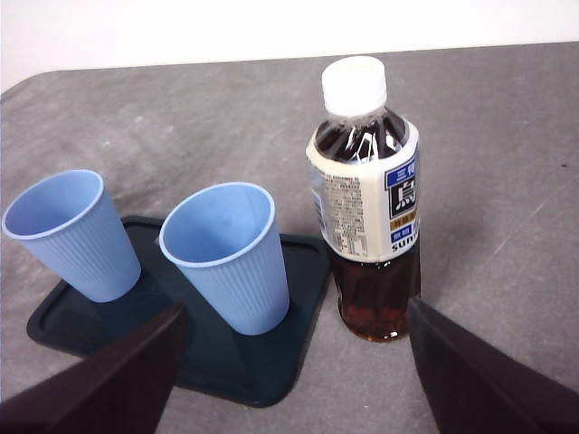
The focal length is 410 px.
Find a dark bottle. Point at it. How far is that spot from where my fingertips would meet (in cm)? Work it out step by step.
Where the fingertips would meet: pixel (299, 313), depth ≈ 12.3 cm
Dark bottle: pixel (366, 204), depth ≈ 21.3 cm
Forward = object depth - fingertip depth = 21.3 - 12.3 = 9.0 cm
Right of the fingertips ≈ 3.6 cm
Down from the fingertips ≈ -3.5 cm
Straight-line distance = √(forward² + right² + down²) = √(9.0² + 3.6² + (-3.5)²) = 10.3 cm
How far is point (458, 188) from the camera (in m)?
0.41
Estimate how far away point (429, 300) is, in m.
0.33
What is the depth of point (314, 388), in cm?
29.8
